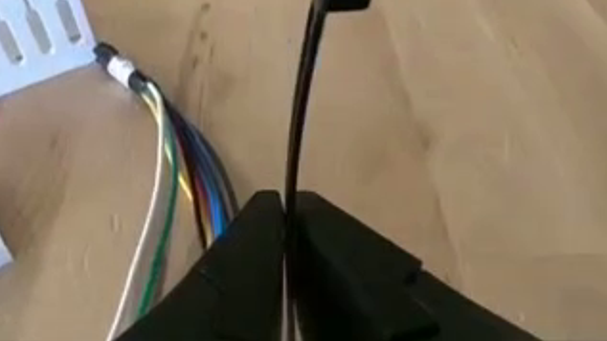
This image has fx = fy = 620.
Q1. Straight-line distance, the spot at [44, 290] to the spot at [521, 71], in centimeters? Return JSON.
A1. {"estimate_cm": 19.8}

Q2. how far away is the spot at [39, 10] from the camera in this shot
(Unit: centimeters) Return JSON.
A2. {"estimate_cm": 25.5}

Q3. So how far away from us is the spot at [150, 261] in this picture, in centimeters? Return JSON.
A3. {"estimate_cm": 20.5}

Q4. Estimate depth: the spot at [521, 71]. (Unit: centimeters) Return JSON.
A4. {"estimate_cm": 25.7}

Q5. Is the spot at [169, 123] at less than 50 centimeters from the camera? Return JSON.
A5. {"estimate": true}

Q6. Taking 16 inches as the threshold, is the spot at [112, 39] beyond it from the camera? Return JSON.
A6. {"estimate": false}

